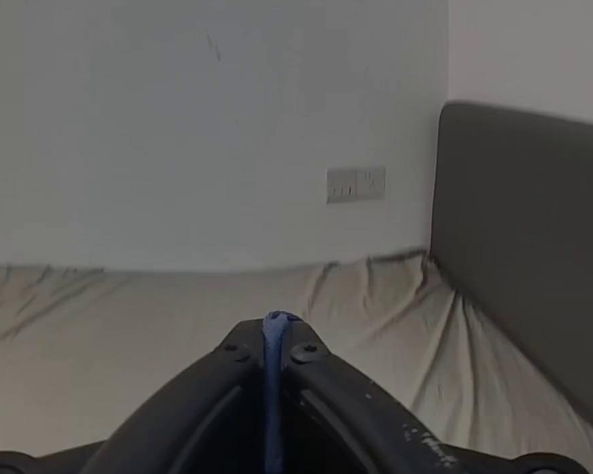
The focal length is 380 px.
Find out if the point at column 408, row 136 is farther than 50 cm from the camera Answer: Yes
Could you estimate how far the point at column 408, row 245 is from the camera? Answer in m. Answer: 1.210 m
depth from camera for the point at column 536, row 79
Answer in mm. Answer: 664 mm
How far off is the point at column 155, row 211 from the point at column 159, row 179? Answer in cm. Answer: 9.8 cm
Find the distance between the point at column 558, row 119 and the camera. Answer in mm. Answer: 577 mm
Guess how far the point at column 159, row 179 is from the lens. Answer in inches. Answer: 39.9 in
